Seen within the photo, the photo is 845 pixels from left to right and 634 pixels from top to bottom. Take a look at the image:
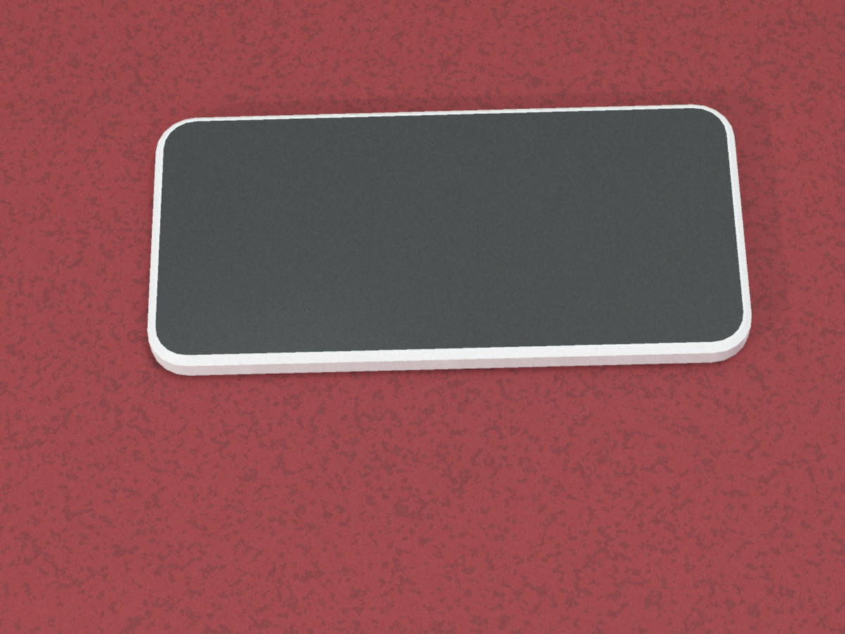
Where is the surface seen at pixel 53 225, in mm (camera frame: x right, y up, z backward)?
(-91, 23, -542)

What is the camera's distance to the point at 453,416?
0.515 metres

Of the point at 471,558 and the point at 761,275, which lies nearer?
the point at 471,558

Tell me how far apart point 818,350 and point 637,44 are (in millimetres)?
96

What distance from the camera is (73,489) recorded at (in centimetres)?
50.9

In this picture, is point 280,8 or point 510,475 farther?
point 280,8

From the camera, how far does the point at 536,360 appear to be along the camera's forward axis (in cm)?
51.6

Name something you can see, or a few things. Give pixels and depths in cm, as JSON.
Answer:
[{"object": "phone", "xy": [447, 241], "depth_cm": 52.7}]

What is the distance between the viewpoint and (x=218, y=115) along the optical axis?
55.5 centimetres

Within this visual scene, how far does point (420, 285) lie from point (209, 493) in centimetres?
7.0

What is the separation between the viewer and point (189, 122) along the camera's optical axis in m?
0.545

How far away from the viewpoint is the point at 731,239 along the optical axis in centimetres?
52.6

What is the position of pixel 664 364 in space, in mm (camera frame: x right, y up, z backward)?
(57, -11, -520)

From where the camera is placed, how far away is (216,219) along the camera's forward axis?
532 millimetres

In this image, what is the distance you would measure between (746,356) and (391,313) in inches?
3.32

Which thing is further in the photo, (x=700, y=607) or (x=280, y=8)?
(x=280, y=8)

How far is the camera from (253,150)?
541mm

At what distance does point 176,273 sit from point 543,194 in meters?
0.090
